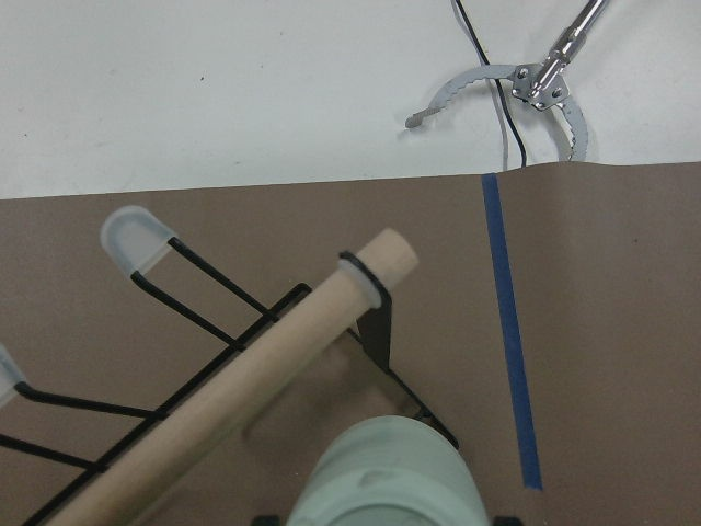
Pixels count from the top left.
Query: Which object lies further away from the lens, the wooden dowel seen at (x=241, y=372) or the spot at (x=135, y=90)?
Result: The spot at (x=135, y=90).
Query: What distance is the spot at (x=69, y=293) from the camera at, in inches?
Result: 12.9 in.
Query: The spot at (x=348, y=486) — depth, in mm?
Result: 139 mm.
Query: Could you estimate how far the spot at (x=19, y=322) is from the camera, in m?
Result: 0.323 m.
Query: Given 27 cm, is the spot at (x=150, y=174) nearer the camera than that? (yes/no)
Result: No.
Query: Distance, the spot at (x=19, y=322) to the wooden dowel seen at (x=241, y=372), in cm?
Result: 25.8 cm.
